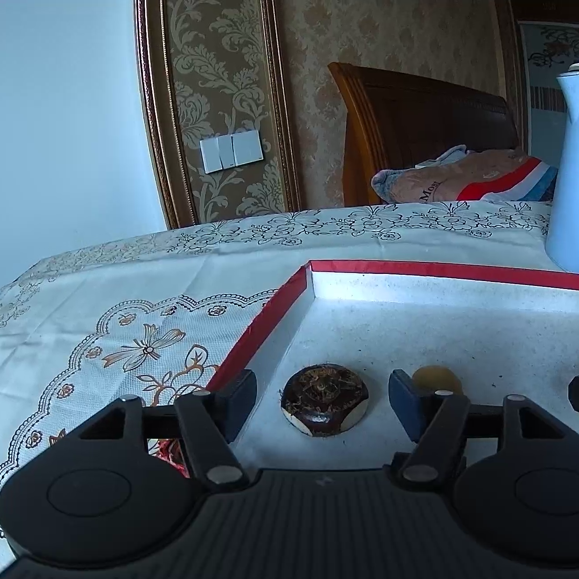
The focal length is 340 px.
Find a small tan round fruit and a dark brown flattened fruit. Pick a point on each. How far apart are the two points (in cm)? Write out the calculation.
Small tan round fruit: at (438, 379), depth: about 16.2 cm
Dark brown flattened fruit: at (324, 399), depth: about 15.9 cm
Offset across the image: about 5.9 cm
Depth offset = 16.2 - 15.9 = 0.3 cm
Straight-line distance = sqrt(offset across the image^2 + depth offset^2) = sqrt(5.9^2 + 0.3^2) = 5.9 cm
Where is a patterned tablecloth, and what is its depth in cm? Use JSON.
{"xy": [104, 321], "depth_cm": 29.2}
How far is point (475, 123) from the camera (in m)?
1.522
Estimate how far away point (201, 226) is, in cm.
52.2
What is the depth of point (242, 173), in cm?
84.6
